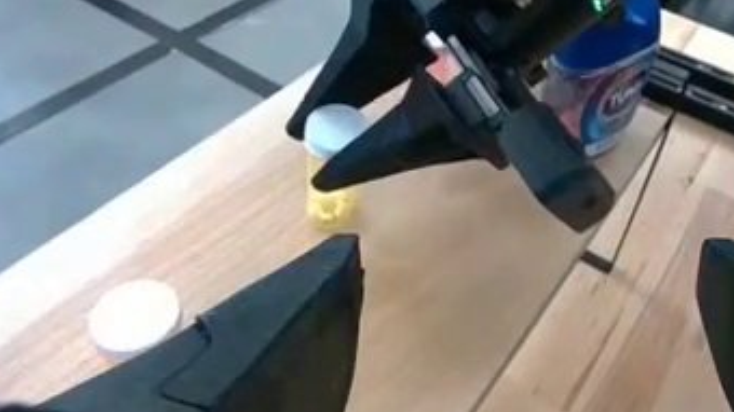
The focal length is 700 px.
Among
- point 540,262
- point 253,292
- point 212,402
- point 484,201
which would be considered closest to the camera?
point 212,402

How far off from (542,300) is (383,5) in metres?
0.149

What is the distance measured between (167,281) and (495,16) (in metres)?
0.182

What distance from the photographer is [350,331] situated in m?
0.101

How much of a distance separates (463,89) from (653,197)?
0.376 meters

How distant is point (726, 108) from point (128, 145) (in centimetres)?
156.0

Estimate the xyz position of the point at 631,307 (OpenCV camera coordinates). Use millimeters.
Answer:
(192, 74, 490)

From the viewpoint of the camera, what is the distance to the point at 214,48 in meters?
2.188

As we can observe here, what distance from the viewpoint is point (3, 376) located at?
0.967ft

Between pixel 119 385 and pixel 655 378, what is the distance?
449 millimetres

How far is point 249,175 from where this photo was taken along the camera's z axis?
371mm

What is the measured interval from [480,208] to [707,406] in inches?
8.78

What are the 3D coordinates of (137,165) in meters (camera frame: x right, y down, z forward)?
(-0.555, -0.106, 1.830)

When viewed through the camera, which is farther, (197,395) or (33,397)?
(33,397)

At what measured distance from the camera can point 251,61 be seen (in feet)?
7.039

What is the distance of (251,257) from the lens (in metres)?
0.334

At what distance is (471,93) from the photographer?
25.7 cm

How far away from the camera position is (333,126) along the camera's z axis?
30.4cm

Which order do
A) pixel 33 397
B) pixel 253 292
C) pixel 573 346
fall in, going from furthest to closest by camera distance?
1. pixel 573 346
2. pixel 33 397
3. pixel 253 292

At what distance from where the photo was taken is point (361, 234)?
34.3cm

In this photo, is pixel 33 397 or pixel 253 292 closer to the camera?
pixel 253 292

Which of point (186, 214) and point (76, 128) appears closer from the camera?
point (186, 214)

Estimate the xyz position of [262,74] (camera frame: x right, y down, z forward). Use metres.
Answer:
(-0.298, -0.389, 2.102)
